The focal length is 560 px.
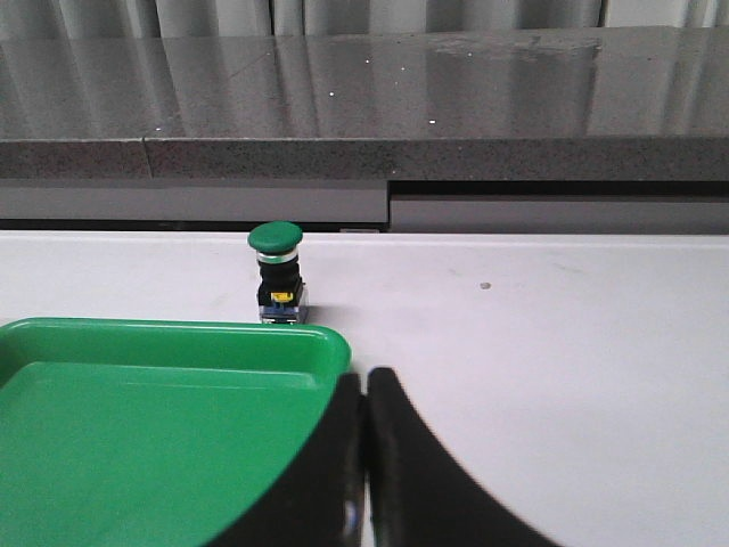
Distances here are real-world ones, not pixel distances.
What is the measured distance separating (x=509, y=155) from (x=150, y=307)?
329 mm

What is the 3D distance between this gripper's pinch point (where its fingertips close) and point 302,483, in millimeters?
44

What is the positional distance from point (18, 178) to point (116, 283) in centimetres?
16.8

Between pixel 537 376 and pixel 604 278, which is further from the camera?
pixel 604 278

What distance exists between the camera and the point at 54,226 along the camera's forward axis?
59.6cm

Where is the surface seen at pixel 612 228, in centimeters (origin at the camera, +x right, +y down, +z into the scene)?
(23.9, -3.0, 53.7)

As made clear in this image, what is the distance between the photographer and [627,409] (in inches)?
13.52

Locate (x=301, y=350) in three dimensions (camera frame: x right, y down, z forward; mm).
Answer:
(-40, 60, 376)

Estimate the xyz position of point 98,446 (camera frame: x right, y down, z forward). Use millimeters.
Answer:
(-154, 109, 332)

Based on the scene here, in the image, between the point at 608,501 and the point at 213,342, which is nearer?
the point at 608,501

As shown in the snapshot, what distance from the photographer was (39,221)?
595 millimetres

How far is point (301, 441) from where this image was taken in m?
0.330

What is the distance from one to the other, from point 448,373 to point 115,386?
0.222 m

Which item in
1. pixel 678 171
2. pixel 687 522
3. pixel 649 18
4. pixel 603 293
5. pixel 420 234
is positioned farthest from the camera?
pixel 649 18

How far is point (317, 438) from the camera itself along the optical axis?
0.086 metres

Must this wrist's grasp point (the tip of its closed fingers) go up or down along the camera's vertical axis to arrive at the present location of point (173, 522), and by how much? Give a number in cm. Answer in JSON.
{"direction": "down", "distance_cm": 10.0}

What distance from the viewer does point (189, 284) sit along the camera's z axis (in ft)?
1.597

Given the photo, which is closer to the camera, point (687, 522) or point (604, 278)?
point (687, 522)

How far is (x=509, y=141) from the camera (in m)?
0.485

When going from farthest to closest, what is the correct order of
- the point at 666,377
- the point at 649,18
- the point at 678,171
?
the point at 649,18 > the point at 678,171 > the point at 666,377

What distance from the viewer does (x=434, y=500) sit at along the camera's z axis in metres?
0.069

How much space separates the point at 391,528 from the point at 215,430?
0.299m

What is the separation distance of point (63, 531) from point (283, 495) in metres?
0.275

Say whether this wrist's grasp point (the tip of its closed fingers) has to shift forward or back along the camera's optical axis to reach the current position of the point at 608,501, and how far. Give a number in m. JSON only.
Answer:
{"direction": "forward", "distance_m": 0.173}

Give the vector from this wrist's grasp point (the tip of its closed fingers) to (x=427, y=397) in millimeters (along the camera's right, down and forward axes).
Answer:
(40, 55, 241)

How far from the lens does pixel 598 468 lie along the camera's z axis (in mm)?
307

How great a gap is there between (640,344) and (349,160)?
280 millimetres
